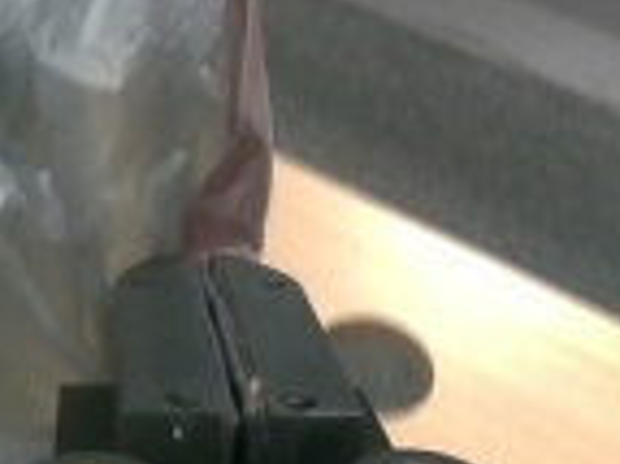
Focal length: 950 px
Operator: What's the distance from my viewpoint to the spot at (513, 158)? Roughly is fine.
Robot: around 1.5 m
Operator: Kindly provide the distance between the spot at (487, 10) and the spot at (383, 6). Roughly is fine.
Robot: around 0.2 m
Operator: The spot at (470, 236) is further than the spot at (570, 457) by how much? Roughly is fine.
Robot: around 1.0 m
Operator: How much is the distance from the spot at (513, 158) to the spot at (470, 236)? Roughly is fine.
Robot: around 0.2 m
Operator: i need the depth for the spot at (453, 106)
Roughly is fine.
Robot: around 1.6 m
